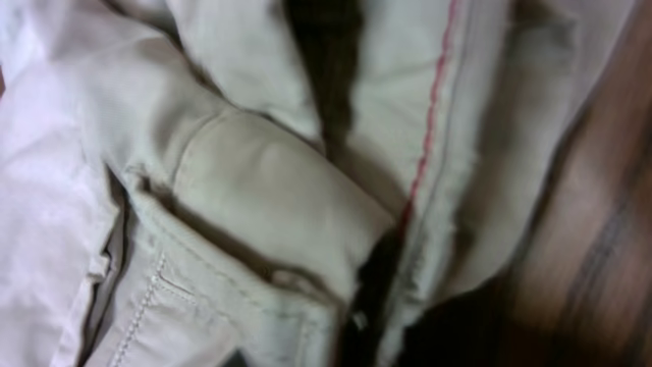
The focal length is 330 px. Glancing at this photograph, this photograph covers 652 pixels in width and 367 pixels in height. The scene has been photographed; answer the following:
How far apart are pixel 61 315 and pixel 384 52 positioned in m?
0.157

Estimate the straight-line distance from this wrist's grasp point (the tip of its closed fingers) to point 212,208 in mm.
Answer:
42

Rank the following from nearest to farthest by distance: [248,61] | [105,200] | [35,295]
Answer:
1. [248,61]
2. [105,200]
3. [35,295]

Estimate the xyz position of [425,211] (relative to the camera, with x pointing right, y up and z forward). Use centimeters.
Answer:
(2.7, -0.8, 8.7)

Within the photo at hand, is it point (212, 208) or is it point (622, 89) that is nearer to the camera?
point (622, 89)

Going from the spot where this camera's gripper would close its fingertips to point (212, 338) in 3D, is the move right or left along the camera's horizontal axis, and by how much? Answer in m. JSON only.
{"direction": "left", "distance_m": 0.037}

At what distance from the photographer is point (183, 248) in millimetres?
97

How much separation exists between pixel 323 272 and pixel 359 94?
0.156 ft

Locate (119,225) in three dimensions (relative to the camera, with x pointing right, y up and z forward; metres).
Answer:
(-0.074, -0.016, 0.120)

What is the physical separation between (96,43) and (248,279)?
0.099 m

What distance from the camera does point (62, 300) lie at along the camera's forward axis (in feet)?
0.436

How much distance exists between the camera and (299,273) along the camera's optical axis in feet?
0.275

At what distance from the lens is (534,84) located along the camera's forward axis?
0.077m

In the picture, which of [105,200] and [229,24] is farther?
[105,200]

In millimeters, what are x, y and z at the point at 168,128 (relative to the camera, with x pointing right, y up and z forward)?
(-47, 16, 101)

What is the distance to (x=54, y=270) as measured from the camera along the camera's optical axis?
0.447 feet

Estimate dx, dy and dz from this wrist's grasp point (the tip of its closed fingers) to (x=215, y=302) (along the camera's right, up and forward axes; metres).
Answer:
(-0.031, 0.000, 0.002)

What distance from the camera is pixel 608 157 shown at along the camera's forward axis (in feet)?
0.243

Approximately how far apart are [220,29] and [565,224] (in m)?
0.103

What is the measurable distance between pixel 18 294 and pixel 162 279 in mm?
86

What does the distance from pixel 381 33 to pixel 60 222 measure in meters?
0.144

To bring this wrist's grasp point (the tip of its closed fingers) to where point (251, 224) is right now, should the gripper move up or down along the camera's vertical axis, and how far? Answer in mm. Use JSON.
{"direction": "up", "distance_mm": 23}

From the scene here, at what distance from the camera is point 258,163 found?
0.094 metres

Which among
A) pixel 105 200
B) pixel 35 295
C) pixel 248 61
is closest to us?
pixel 248 61

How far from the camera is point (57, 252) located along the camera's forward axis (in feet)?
0.446

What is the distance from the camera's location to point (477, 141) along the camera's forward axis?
0.080 m

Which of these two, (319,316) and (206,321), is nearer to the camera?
(319,316)
